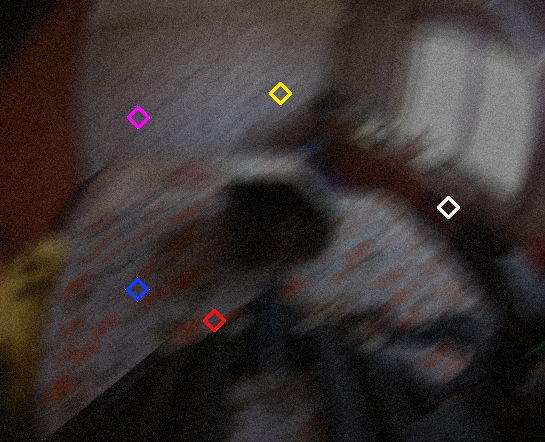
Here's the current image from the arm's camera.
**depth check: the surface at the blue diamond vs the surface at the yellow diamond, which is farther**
The surface at the yellow diamond.

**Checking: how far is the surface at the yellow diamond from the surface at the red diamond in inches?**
85.7 in.

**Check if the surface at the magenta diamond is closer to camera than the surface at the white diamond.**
Nope.

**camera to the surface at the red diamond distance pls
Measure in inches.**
7.5 in.

